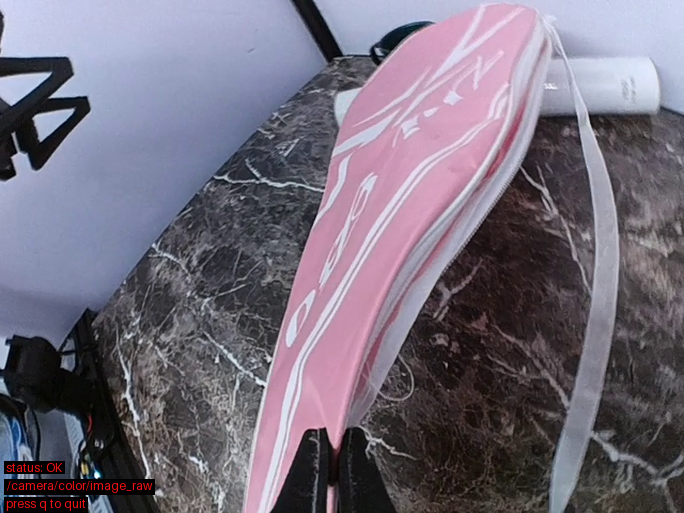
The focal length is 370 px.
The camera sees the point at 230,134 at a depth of 663 mm.
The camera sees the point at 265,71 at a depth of 653 mm.
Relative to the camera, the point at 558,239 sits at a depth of 282 mm.
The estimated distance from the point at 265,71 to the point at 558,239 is 610 mm.
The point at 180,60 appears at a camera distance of 539 mm.
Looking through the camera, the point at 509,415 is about 230 mm away.
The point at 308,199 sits 459 mm from the camera.
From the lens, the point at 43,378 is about 348 mm away.
